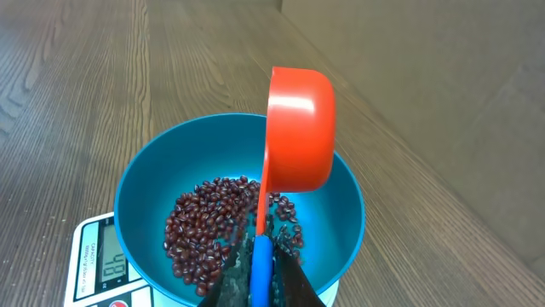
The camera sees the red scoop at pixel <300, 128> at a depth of 11cm.
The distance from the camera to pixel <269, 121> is 11cm.
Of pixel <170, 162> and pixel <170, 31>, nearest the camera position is pixel <170, 162>.
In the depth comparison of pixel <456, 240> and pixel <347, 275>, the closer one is pixel <347, 275>.
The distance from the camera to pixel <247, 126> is 26cm.
